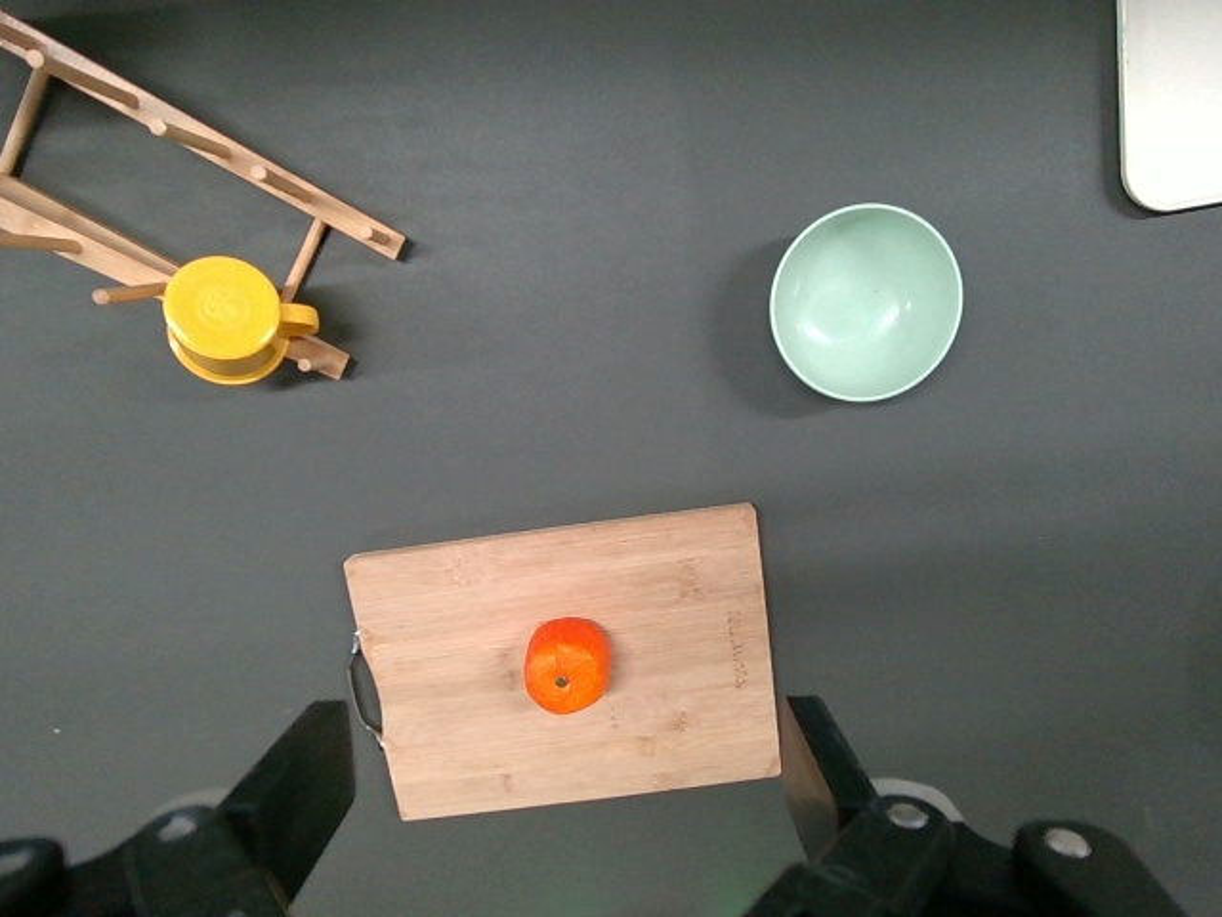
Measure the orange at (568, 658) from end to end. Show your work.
Physical size ≈ 7.2 cm
Edges: (568, 618), (568, 713)
Apparent size = 713 − 618 = 95 px
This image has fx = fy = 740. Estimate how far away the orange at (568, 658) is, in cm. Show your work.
Distance from the camera = focal length × physical size / apparent size = 740 × 7.2 / 95 = 56.1 cm
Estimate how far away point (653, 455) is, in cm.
58.6
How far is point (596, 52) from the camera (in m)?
0.532
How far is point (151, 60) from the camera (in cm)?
53.2
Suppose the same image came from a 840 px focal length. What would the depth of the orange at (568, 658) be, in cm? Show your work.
Distance from the camera = focal length × physical size / apparent size = 840 × 7.2 / 95 = 63.7 cm
